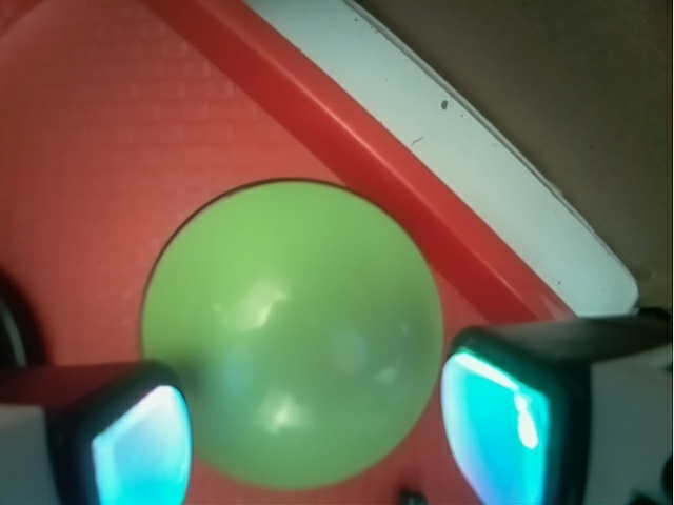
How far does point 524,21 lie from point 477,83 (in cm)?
2.8

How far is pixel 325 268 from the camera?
0.260ft

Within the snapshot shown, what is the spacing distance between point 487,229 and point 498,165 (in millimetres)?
40

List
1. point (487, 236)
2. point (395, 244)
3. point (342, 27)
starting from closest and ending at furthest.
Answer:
point (395, 244), point (487, 236), point (342, 27)

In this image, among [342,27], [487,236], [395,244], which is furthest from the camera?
[342,27]

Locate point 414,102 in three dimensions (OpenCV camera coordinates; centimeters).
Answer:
(3.5, -5.8, 12.8)

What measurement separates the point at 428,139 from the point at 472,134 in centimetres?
1.9

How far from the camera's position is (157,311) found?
0.247ft

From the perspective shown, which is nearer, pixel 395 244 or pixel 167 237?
pixel 395 244

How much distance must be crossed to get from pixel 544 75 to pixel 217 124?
108 mm

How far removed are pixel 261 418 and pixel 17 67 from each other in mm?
141

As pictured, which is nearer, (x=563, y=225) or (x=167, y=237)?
(x=167, y=237)

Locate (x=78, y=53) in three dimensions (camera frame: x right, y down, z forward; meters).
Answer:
(-0.084, -0.071, 0.111)

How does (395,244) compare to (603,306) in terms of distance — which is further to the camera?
(603,306)

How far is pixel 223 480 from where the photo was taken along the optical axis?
10.4cm

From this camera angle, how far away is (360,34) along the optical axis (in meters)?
0.128

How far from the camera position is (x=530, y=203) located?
0.131m

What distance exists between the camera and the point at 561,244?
13.2 centimetres

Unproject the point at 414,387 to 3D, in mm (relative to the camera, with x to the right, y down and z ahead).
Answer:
(22, 31, 80)

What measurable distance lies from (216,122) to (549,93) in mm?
111

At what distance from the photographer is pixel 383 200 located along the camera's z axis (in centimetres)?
11.4

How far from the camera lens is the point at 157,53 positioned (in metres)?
0.115

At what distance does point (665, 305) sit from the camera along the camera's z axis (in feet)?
0.432
